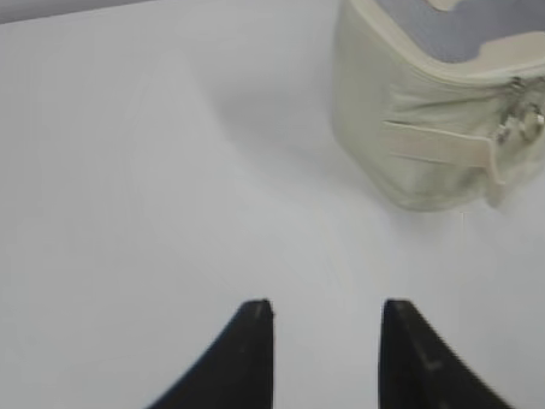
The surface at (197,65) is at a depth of 58.6 centimetres.
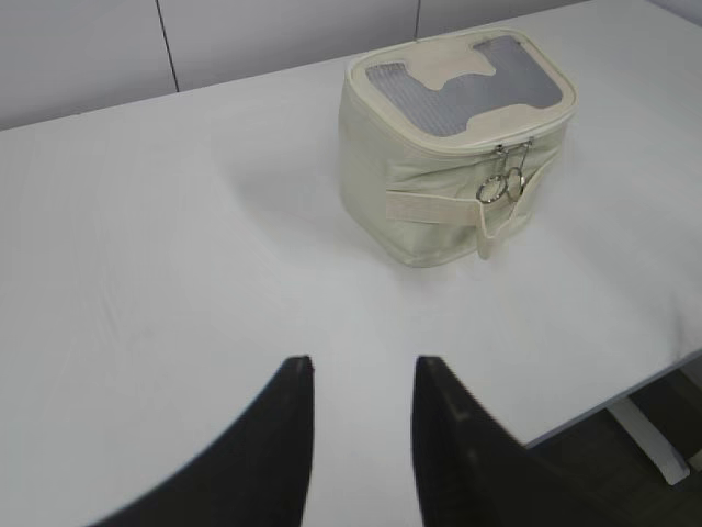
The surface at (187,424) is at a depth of 36.9 centimetres.
